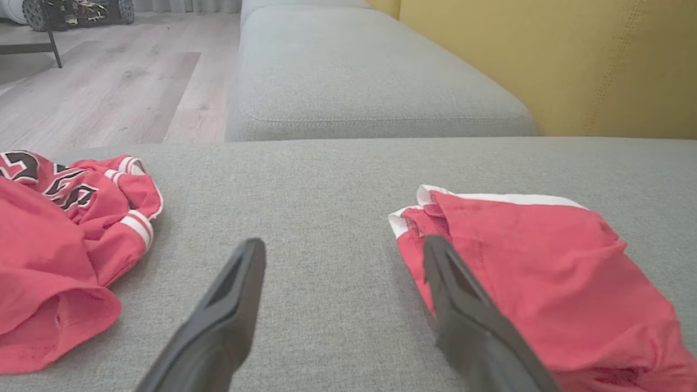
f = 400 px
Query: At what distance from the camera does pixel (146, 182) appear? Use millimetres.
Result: 333
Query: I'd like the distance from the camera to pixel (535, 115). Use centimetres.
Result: 81.9
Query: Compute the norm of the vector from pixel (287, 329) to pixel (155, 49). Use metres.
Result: 2.494
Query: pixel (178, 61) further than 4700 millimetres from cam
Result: No
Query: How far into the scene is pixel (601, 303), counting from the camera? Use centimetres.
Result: 23.0
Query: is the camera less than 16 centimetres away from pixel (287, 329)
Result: No
